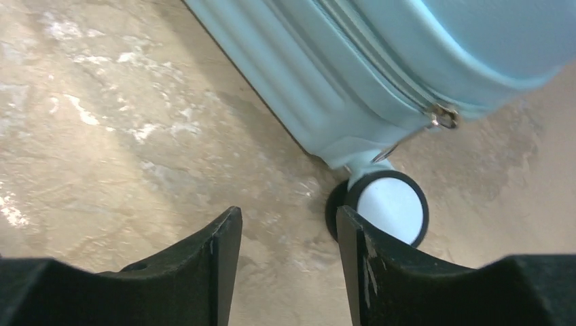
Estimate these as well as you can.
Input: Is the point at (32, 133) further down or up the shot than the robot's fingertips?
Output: The point at (32, 133) is further up in the shot.
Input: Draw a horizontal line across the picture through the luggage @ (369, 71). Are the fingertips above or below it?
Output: The fingertips appear below the luggage @ (369, 71) in the picture.
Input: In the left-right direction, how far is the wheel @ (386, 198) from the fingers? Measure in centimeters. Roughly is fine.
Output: The off-center distance of the wheel @ (386, 198) from the gripper centerline is 6 centimeters right.
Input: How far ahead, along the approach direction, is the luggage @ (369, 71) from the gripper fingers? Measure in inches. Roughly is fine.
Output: The approach depth from the fingertips to the luggage @ (369, 71) is about 1 inch.
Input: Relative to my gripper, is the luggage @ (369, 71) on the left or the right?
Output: Relative to the end effector, the luggage @ (369, 71) falls on the right.
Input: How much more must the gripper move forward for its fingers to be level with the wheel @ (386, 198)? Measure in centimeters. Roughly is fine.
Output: Projected onto the approach axis, the distance from the fingertips to the wheel @ (386, 198) comes to 3 centimeters.
